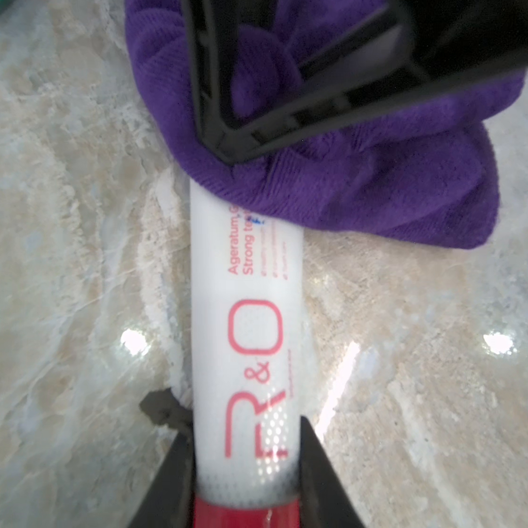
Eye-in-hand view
Does the purple cloth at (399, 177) lie on the left-hand or right-hand side of the gripper?
(a) right
(b) left
Answer: a
Euclidean distance, fingertips → the toothpaste tube at (245, 246)?
(a) 3.2cm
(b) 5.1cm
(c) 2.1cm
(d) 7.9cm
Answer: b
If the hand keeps moving straight where it points, how far until the fingertips are level with the purple cloth?
(a) 7.0cm
(b) 4.4cm
(c) 11.3cm
(d) 2.7cm
Answer: b
